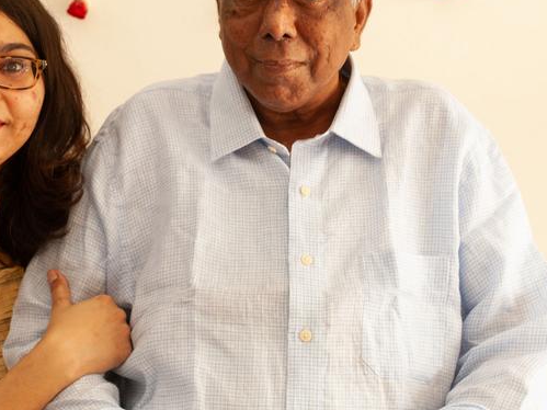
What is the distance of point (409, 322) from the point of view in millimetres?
1640

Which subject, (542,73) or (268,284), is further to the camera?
(542,73)

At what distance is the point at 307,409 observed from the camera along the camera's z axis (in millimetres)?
1585

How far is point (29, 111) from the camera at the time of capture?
1625mm

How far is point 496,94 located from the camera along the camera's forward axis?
2.39 metres

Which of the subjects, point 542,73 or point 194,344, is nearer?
point 194,344

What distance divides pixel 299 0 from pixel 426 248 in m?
0.42

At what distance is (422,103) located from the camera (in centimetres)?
174

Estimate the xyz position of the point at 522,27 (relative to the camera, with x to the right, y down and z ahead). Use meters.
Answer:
(0.54, -0.38, 2.37)

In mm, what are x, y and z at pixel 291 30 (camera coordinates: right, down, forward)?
(26, -258, 1595)

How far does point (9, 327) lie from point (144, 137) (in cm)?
37

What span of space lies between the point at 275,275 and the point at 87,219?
0.32 m

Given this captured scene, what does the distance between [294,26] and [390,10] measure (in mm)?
796

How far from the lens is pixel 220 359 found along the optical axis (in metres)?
1.61

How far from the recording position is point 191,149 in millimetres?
1703

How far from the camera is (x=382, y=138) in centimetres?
171

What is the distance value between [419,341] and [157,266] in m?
0.41

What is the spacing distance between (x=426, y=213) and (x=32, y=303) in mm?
620

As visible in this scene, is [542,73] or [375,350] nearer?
[375,350]

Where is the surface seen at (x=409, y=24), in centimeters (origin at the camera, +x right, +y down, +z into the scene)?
(29, -39, 236)

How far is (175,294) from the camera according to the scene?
1641mm
